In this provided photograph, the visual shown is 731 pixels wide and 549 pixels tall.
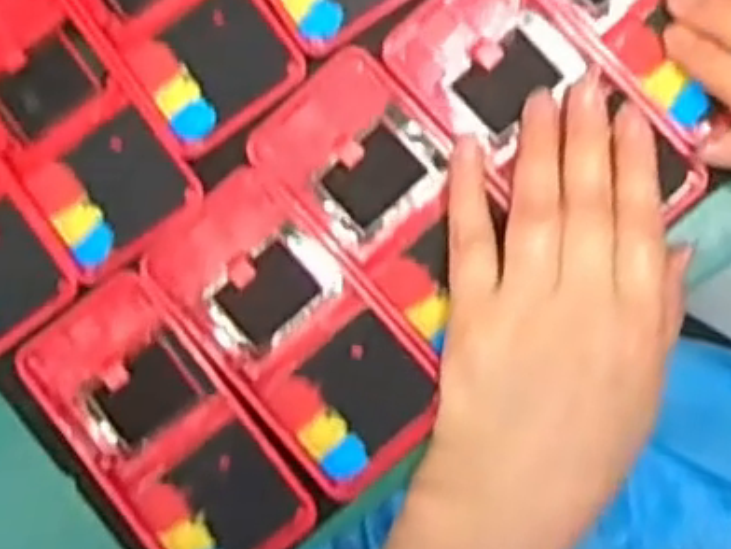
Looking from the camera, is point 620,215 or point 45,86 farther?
point 45,86

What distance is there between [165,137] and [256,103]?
0.127ft

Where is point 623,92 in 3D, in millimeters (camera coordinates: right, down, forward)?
(97, -69, 414)

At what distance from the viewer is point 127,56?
431mm

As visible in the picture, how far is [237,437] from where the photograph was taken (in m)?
0.44

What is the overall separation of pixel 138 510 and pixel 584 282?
0.20 metres

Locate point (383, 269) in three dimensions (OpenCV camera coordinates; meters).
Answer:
(0.007, -0.002, 0.428)

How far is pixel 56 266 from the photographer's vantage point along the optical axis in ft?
1.43

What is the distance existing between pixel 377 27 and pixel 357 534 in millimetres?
224

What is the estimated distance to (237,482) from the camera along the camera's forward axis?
0.44 m

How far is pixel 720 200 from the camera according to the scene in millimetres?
432

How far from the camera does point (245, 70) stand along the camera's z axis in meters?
0.43

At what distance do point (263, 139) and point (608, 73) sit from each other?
0.14 metres

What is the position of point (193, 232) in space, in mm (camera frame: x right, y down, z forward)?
(-68, -17, 432)

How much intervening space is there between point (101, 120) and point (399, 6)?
127mm

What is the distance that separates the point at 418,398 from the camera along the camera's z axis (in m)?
0.43

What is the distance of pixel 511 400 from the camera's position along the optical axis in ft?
1.31

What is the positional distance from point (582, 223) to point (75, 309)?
7.92 inches

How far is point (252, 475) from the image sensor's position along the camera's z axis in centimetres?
43.8
